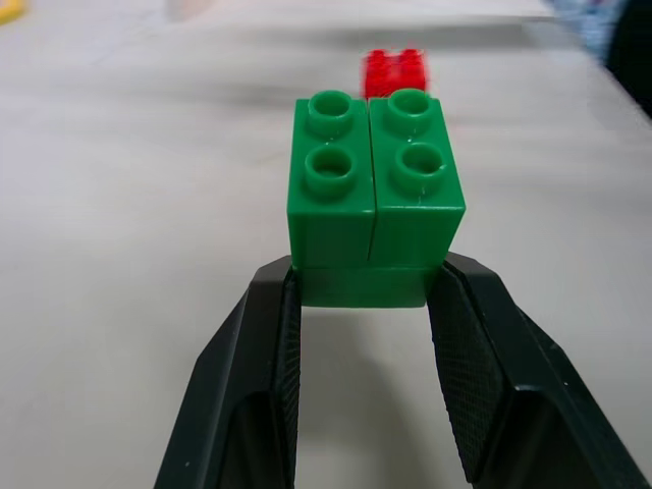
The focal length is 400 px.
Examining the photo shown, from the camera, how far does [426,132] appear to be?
0.274ft

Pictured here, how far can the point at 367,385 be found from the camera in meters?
0.11

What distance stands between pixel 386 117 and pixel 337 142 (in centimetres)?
1.2

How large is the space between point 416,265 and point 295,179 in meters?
0.03

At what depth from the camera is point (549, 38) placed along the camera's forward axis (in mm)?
318

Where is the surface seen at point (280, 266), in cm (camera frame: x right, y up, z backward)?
(-1.0, -0.4, -8.8)

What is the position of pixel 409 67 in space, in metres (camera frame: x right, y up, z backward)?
(0.042, 0.091, -0.203)

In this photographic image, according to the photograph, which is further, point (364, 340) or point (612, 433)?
point (364, 340)

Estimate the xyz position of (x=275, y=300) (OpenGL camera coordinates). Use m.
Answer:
(-0.009, -0.010, -0.074)

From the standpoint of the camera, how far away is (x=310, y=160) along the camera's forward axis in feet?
0.25

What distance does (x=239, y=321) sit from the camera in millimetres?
69

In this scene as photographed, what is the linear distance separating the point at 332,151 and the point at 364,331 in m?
0.06

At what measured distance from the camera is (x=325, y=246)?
80 millimetres

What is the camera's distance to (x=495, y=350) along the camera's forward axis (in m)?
0.06

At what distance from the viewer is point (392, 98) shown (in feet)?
0.28

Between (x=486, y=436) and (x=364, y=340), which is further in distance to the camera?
(x=364, y=340)

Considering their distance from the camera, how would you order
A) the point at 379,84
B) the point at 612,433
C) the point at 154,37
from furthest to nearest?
the point at 154,37, the point at 379,84, the point at 612,433

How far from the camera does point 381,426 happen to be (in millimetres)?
101

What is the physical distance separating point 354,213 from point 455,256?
3.0 centimetres

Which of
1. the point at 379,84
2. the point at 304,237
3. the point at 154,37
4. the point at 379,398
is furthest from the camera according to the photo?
the point at 154,37

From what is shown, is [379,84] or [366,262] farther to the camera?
[379,84]

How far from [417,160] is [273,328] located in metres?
0.04
